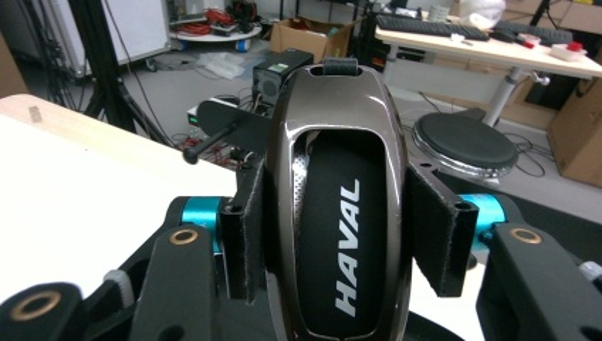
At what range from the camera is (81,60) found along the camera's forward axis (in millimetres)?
1654

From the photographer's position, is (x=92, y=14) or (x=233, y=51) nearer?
(x=92, y=14)

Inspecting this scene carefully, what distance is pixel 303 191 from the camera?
0.258ft

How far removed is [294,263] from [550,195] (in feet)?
6.203

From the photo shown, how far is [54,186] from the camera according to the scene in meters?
0.378

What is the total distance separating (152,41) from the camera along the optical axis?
213.1 centimetres

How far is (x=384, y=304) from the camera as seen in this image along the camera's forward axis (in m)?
0.075

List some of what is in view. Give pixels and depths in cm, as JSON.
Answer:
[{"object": "glossy dark key fob", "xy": [340, 206], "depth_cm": 7.7}]

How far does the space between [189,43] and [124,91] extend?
154.3 cm

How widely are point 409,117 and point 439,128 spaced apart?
3.744ft

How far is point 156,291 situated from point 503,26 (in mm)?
1721

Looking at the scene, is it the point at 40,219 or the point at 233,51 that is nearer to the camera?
the point at 40,219

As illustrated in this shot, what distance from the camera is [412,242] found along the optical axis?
79 millimetres

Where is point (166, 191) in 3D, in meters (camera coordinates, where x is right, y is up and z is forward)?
(-0.169, -0.027, 0.390)

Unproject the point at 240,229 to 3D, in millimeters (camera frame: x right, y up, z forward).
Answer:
(-13, -12, 64)

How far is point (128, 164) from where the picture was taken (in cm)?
45.3

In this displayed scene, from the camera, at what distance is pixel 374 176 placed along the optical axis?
79 millimetres
